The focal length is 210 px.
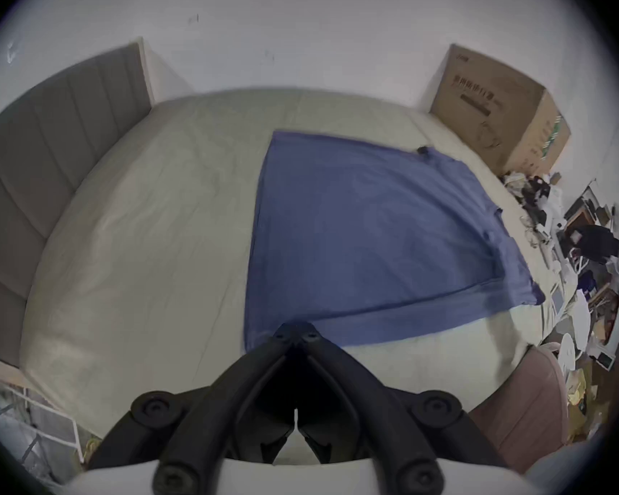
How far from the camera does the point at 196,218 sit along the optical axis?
29.1 cm

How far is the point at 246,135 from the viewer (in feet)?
1.48

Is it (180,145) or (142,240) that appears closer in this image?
(142,240)

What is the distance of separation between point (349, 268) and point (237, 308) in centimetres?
15.5

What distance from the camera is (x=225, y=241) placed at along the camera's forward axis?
0.905ft

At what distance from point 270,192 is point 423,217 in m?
0.29

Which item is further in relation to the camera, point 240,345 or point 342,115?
point 342,115

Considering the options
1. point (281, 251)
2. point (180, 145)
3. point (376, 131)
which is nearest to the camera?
point (281, 251)

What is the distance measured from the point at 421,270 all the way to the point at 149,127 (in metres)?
0.88

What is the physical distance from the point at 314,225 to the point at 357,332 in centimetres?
16.4

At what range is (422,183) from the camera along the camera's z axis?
424mm

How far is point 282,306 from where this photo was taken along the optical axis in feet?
0.78

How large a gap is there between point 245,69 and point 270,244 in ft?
2.96

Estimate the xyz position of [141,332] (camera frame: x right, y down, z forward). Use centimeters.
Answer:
(-20.9, 11.1, 18.6)

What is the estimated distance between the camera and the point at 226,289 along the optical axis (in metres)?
0.24

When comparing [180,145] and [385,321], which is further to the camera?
[180,145]

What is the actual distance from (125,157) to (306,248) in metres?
0.57

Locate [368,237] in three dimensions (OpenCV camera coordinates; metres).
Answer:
(0.092, -0.015, 0.311)

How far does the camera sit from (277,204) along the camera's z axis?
325 millimetres

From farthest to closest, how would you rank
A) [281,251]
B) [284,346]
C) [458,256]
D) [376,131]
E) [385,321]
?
[376,131] > [458,256] > [281,251] > [385,321] > [284,346]

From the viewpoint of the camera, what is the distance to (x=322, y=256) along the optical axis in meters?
0.28

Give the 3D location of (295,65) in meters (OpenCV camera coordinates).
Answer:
(-0.049, -0.816, 0.675)

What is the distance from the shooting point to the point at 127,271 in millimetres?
224
